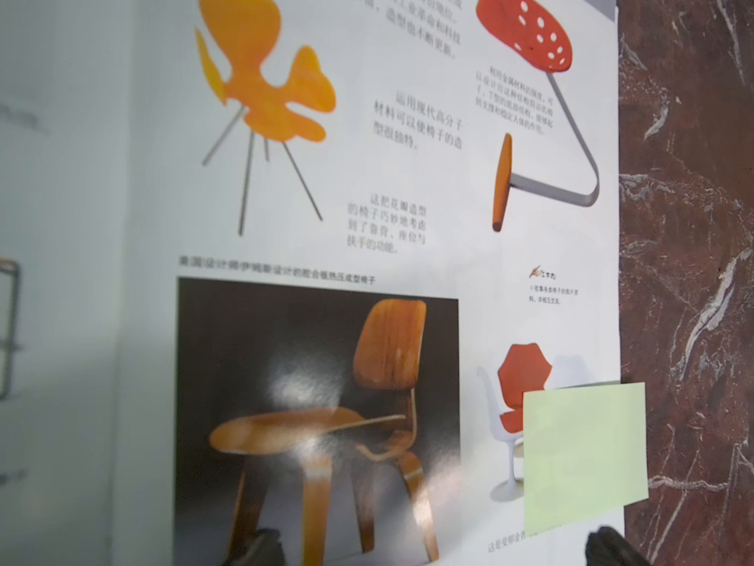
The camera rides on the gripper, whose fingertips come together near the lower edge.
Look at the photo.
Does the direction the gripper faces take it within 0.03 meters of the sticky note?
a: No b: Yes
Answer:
a
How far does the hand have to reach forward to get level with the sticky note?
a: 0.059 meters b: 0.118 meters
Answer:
a
